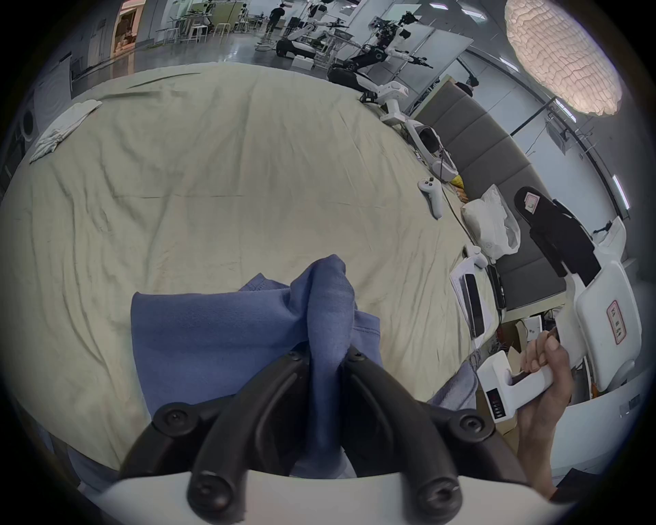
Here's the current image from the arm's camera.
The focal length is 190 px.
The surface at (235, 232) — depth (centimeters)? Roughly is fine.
22 cm.
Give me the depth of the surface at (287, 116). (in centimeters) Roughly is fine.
36 cm.
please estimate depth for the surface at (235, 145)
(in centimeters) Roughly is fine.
26 cm.
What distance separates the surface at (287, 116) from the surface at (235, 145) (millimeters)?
177 mm.
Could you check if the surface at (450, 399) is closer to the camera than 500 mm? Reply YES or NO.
YES.
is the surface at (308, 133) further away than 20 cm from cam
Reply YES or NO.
YES.
